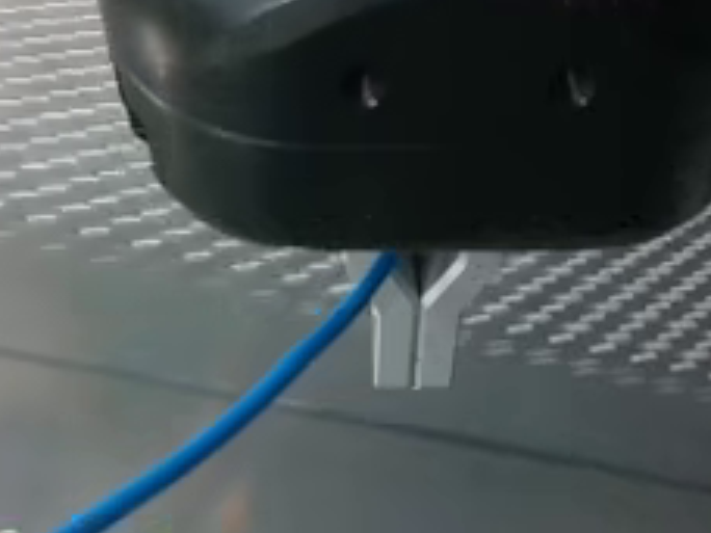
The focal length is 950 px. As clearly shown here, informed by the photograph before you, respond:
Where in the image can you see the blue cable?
(145, 484)

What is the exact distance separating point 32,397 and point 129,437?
0.032 metres

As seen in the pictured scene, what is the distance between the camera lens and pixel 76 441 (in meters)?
0.282

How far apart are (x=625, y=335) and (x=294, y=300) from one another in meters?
0.156

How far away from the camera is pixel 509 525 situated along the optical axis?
31.3cm

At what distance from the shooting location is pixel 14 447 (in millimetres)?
273

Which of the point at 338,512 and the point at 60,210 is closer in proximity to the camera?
the point at 338,512

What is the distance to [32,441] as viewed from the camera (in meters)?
0.277

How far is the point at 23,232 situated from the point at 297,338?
0.107 meters

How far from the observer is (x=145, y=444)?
0.948 ft

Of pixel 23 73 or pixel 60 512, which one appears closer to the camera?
pixel 60 512

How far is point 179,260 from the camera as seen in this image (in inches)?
14.27

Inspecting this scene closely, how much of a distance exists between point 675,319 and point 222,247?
0.217 meters

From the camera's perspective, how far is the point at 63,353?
30.7 cm

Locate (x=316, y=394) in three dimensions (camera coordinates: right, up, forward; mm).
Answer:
(-14, -45, 331)

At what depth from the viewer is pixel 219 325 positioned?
1.122 ft

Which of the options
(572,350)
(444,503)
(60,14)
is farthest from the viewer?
(60,14)

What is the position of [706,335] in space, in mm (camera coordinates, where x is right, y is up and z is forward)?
(164, -32, 445)
